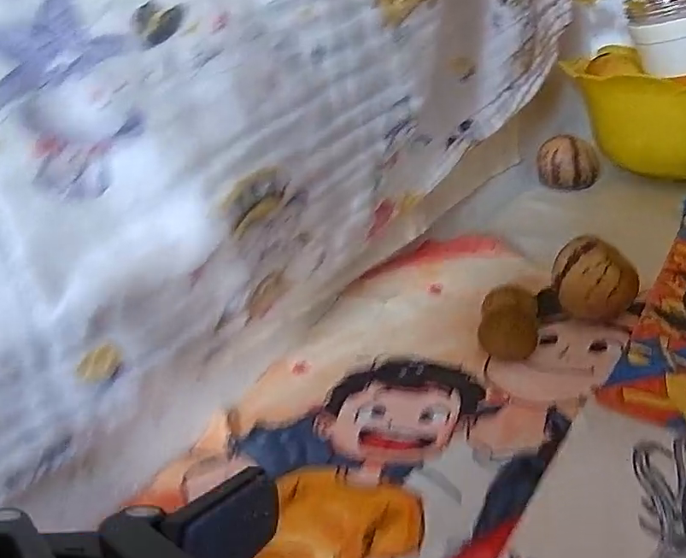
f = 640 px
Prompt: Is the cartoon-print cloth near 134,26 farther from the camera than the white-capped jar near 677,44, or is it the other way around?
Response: white-capped jar

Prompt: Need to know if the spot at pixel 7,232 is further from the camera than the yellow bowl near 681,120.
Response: nope

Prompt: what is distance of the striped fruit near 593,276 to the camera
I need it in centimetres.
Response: 30.2

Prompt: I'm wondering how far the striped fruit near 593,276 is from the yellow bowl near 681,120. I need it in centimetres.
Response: 22.0

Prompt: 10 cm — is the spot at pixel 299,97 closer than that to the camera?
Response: nope

